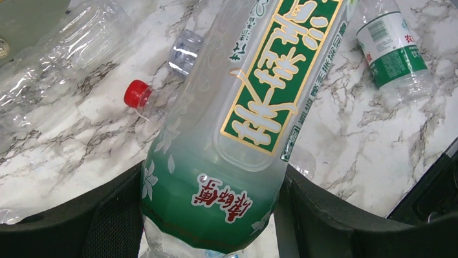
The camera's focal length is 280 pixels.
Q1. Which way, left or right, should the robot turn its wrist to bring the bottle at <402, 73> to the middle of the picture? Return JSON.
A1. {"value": "right"}

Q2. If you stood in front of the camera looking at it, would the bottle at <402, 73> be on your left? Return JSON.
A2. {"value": "yes"}

